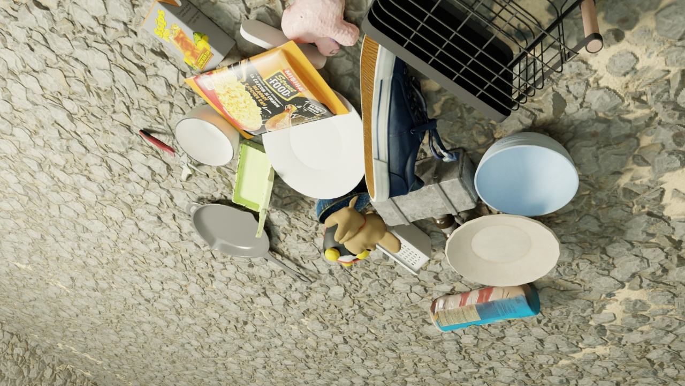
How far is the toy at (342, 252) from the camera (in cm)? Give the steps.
Endpoints: (325, 228), (365, 258)
Actual size ≈ 10.2 cm
Size in the image = √((365 − 325)² + (258 − 228)²) = 50 px
Focal length ≈ 490 px
Distance = focal length × actual size / size in the image = 490 × 10.2 / 50 = 100.0 cm
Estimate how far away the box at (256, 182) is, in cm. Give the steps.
Endpoints: (244, 139), (259, 237)
Actual size ≈ 19.9 cm
Size in the image = √((259 − 244)² + (237 − 139)²) = 99 px
Distance = focal length × actual size / size in the image = 490 × 19.9 / 99 = 98.5 cm
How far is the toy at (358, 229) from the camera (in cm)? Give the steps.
Endpoints: (353, 197), (397, 252)
Actual size ≈ 13.2 cm
Size in the image = √((397 − 353)² + (252 − 197)²) = 70 px
Distance = focal length × actual size / size in the image = 490 × 13.2 / 70 = 92.4 cm
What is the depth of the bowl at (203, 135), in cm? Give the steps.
Endpoints: (183, 116), (231, 160)
Actual size ≈ 11.9 cm
Size in the image = √((231 − 183)² + (160 − 116)²) = 65 px
Distance = focal length × actual size / size in the image = 490 × 11.9 / 65 = 89.7 cm
